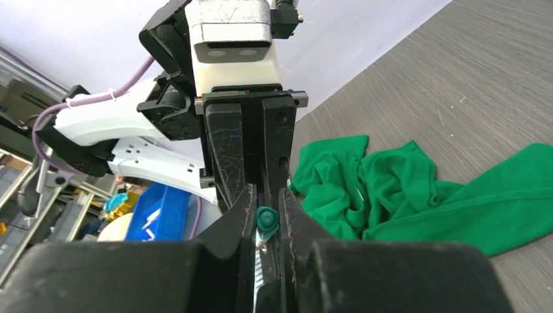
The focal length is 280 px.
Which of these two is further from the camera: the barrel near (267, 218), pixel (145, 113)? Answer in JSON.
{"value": "pixel (145, 113)"}
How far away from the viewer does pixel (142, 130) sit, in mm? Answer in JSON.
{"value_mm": 325}
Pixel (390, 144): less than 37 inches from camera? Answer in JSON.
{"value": true}
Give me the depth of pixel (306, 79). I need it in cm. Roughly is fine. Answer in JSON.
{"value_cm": 71}
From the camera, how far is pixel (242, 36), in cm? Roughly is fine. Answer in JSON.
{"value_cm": 14}
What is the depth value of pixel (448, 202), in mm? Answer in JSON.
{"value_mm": 334}
